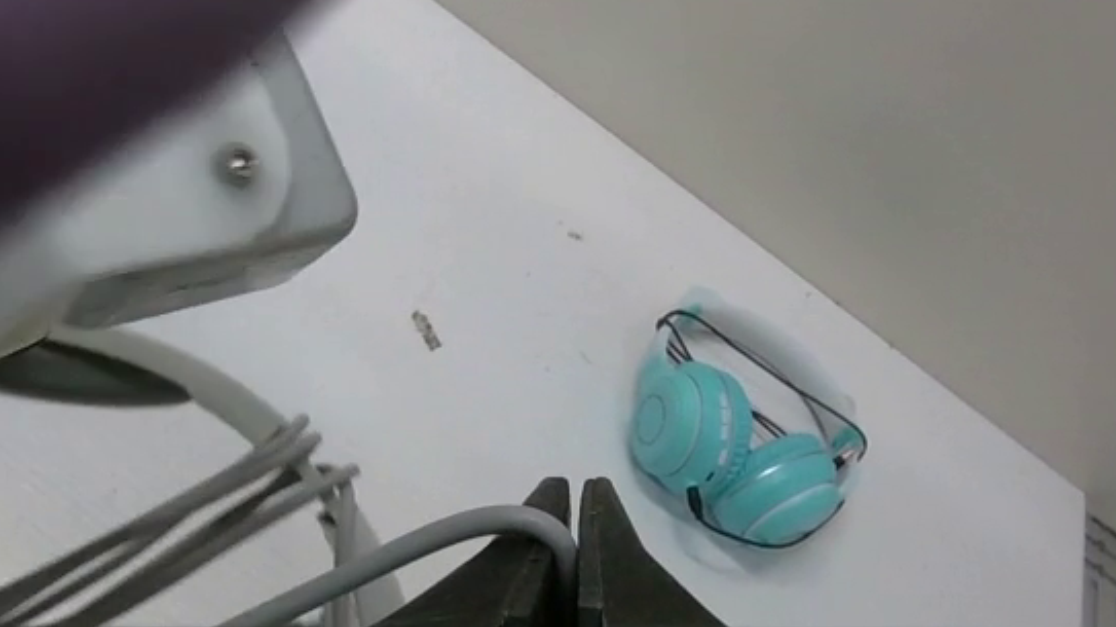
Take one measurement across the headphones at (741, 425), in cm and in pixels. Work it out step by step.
Real size ≈ 16.6 cm
Edges: (652, 343), (836, 513)
Size in the image = √((836 − 652)² + (513 − 343)²) = 251 px
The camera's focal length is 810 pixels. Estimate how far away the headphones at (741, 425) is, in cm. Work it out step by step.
Depth = focal length × real size / size in the image = 810 × 16.6 / 251 = 53.6 cm
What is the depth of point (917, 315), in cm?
71.3
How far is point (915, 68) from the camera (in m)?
0.578
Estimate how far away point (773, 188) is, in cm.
69.3
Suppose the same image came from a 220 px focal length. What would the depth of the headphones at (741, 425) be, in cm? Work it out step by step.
Depth = focal length × real size / size in the image = 220 × 16.6 / 251 = 14.5 cm
